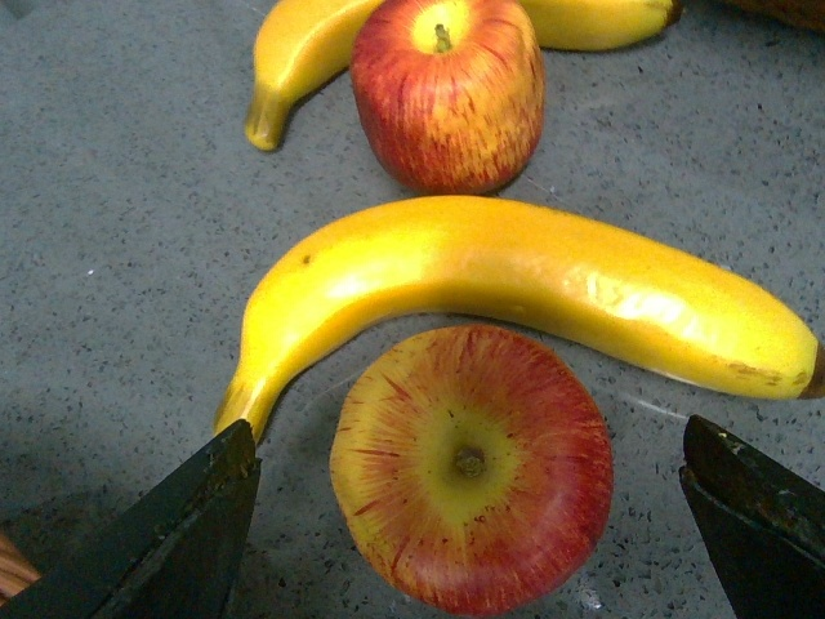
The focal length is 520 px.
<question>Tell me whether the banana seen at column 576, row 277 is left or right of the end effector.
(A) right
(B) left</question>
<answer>(A) right</answer>
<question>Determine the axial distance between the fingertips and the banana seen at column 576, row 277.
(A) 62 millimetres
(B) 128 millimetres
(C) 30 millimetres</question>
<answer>(A) 62 millimetres</answer>
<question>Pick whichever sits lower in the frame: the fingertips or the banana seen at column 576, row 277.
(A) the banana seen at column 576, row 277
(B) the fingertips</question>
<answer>(B) the fingertips</answer>
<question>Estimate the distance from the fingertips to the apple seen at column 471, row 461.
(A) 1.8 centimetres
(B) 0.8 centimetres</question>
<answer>(A) 1.8 centimetres</answer>
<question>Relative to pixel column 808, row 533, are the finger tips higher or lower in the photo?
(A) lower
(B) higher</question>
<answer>(B) higher</answer>
